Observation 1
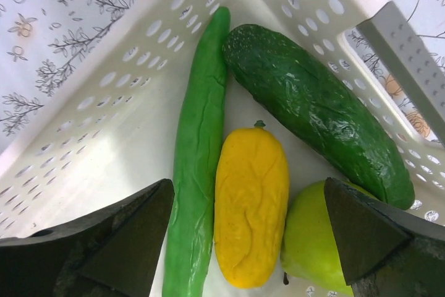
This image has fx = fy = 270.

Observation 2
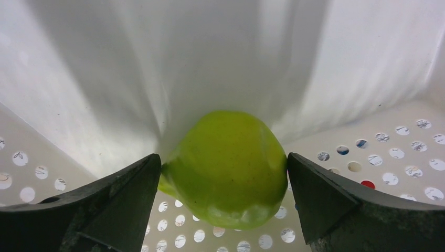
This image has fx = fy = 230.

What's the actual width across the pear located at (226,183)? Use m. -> 0.068 m
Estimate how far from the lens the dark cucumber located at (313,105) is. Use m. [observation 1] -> 0.152 m
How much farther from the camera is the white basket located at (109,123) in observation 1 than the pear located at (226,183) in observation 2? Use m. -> 0.055 m
